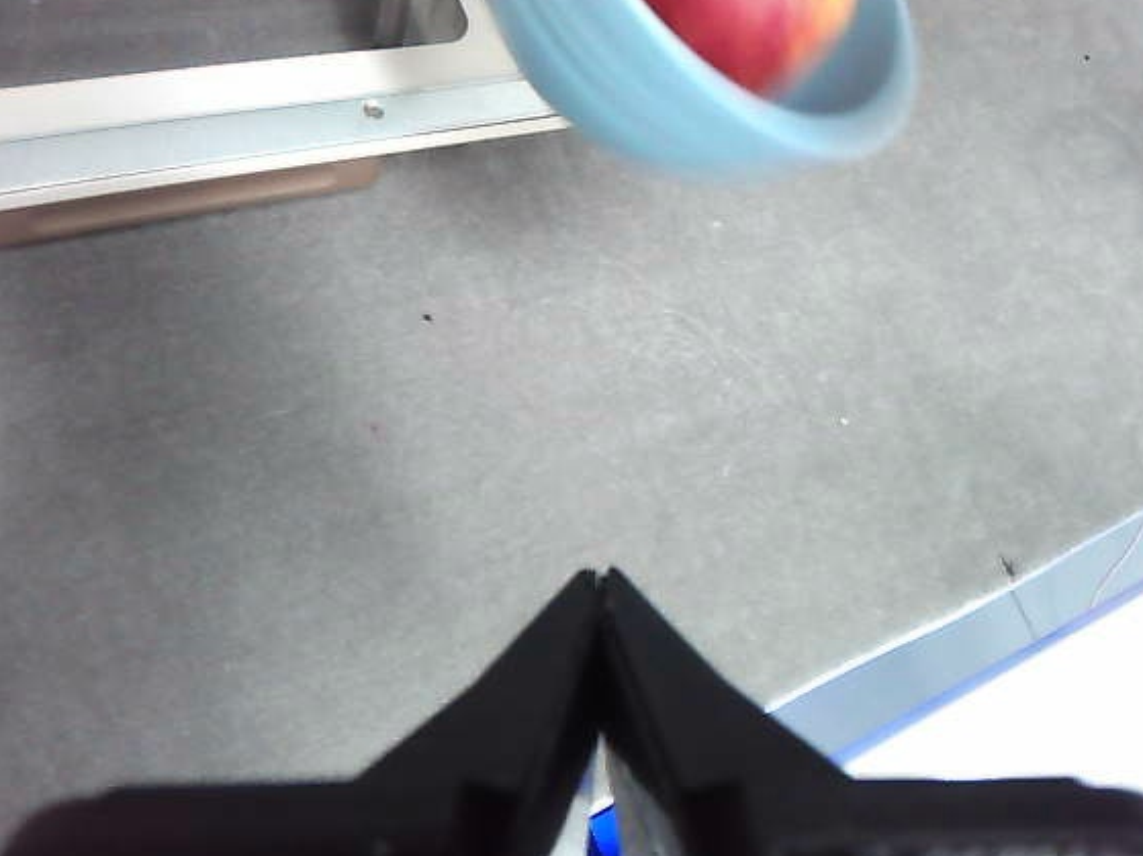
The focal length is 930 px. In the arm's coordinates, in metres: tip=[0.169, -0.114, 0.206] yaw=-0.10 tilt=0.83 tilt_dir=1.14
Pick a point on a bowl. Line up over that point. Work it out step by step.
Bowl: pixel (686, 92)
Going straight down, the gripper lands at: (390, 744)
Offset right in the picture ≈ 0.033 m
Offset up in the picture ≈ 0.133 m
Picture right, in the arm's axes = (cos(yaw), sin(yaw)) = (cos(-0.10), sin(-0.10)) = (0.995, -0.100)
Picture up, in the arm's axes = (-sin(yaw), cos(yaw)) = (0.100, 0.995)
Move = offset right · picture right + offset up · picture up = 0.033 · (0.995, -0.100) + 0.133 · (0.100, 0.995) = (0.046, 0.129) m
New position = tip + move = (0.169, -0.114) + (0.046, 0.129) = (0.215, 0.015) m
Length of the move = √(0.046² + 0.129²) = 0.137 m
Lined up to begin with (within 0.02 m)? 0.137 ≥ 0.02, so no
